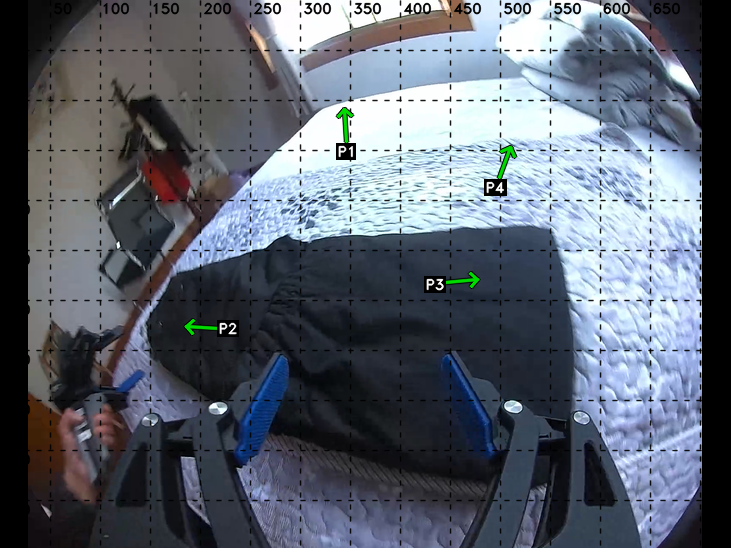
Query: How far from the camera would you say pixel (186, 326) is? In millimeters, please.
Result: 312 mm.
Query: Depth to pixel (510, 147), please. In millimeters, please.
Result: 425 mm.
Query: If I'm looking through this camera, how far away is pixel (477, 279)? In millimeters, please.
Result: 182 mm.
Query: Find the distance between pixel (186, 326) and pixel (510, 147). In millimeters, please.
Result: 678 mm.
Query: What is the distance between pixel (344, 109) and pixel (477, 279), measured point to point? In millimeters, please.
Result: 1258 mm.
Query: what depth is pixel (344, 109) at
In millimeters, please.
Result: 1064 mm.
